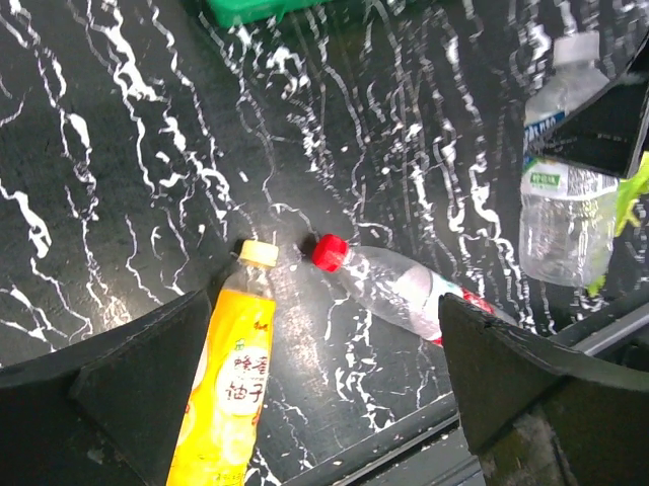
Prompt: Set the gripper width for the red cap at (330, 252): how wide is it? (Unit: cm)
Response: 2.7

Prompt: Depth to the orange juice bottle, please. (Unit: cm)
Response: 29.4

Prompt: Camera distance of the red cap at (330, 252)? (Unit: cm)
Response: 35.0

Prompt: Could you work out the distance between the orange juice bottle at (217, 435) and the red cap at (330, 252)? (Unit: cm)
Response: 17.0

